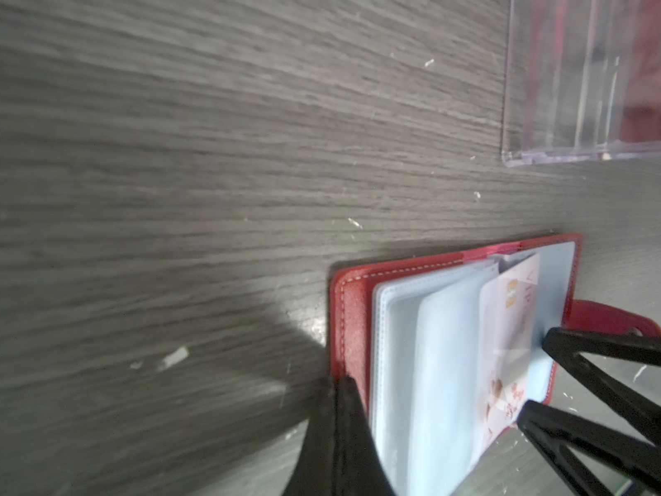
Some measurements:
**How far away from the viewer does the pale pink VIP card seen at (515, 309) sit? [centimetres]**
approximately 13.5 centimetres

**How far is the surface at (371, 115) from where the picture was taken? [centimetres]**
approximately 8.5 centimetres

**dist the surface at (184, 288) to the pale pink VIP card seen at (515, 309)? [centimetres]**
approximately 14.3 centimetres

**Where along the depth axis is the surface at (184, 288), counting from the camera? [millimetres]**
approximately 71 millimetres

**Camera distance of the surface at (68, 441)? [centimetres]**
approximately 6.6 centimetres

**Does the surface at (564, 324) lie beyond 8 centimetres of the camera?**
yes

